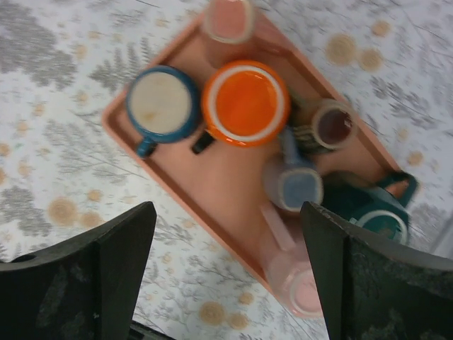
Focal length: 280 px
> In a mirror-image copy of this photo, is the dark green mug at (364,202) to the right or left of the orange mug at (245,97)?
left
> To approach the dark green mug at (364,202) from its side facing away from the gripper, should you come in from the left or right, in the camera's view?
right
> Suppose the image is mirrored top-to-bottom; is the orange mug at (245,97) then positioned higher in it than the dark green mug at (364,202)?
no
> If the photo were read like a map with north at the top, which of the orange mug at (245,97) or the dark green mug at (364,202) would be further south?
the dark green mug
